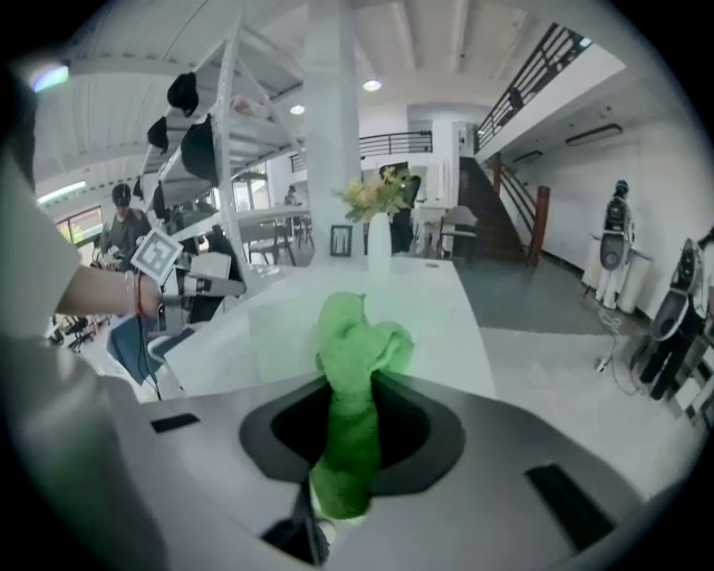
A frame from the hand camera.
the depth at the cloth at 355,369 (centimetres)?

9 cm

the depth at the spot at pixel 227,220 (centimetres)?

46 cm

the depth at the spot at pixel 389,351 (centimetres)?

10 cm

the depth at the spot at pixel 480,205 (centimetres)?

266 cm

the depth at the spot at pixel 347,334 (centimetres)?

10 cm

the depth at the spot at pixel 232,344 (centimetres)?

28 cm

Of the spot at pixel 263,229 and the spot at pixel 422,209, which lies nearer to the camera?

the spot at pixel 263,229

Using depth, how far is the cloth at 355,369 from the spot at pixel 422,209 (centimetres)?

283 cm

